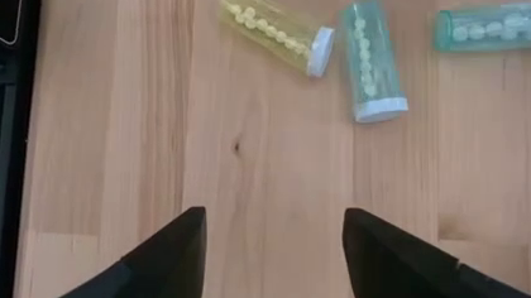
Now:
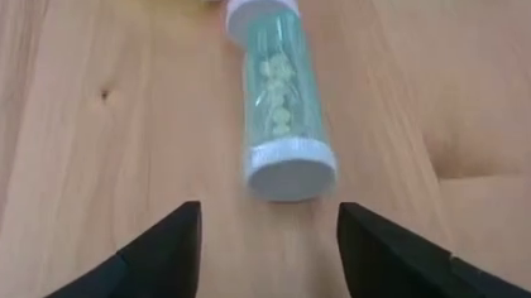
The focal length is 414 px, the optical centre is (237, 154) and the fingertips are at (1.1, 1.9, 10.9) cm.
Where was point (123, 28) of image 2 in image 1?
[249, 87]
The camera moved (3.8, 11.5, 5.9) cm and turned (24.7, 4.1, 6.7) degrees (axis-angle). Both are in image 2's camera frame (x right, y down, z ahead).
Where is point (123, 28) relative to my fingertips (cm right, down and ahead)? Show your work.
Match in image 1: (249, 87)
Lens distortion: small
Corrected for the turn = (249, 87) rotated by (-24.7, -4.1, -6.7) degrees = (222, 269)
Parallax in y = 269 − 28 = 241 px
Pixels from centre = 269 − 154 = 115 px
Depth = (focal length × move down − pixels from centre × move ahead) ÷ parallax = (414 × 11.5 − 115 × 5.9) ÷ 241 = (4761 − 678.5) ÷ 241 = 4082.5 ÷ 241 = 16.9 cm
Right of the camera = (x − centre x) × depth ÷ focal length = (123 − 237) × 16.9 ÷ 414 = -4.7 cm
Down from the camera = (y − centre y) × depth ÷ focal length = (28 − 154) × 16.9 ÷ 414 = -5.1 cm
From the fingertips = (right, down, depth) − fingertips = (-4.7, -5.1, 16.9) − (1.1, 1.9, 10.9) = (-5.8, -7.0, 6.0) cm
Between the fingers? no
